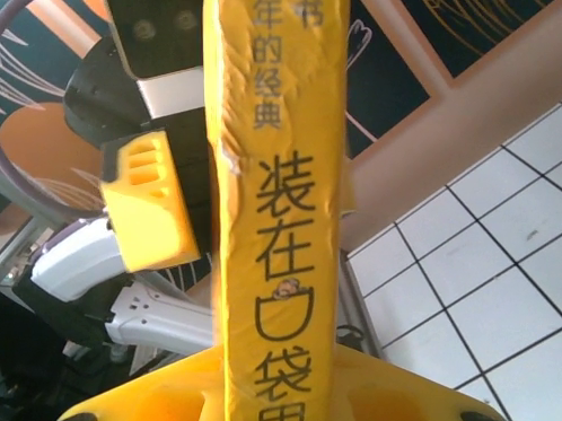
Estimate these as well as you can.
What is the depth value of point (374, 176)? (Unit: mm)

Close to 760 mm.

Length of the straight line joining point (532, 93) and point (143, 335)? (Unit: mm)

Straight line: 664 mm.

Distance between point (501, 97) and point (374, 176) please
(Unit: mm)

Estimated: 231 mm.

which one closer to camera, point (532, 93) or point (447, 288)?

The nearer one is point (447, 288).

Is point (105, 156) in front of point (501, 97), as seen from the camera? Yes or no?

Yes

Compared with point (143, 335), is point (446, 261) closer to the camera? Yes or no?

No

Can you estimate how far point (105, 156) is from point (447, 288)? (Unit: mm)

approx 515 mm

